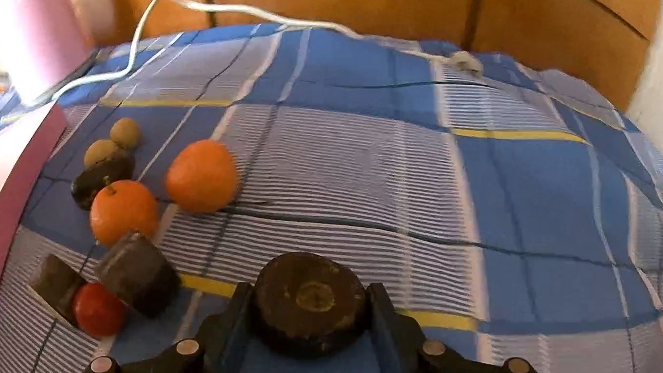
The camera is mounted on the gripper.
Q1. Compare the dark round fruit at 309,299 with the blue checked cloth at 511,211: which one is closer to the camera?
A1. The dark round fruit.

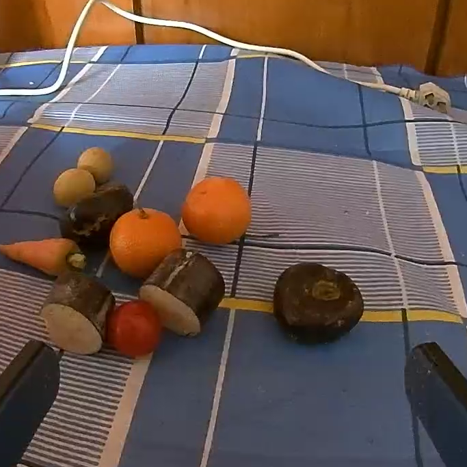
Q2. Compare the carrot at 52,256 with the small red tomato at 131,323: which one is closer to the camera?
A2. The small red tomato.

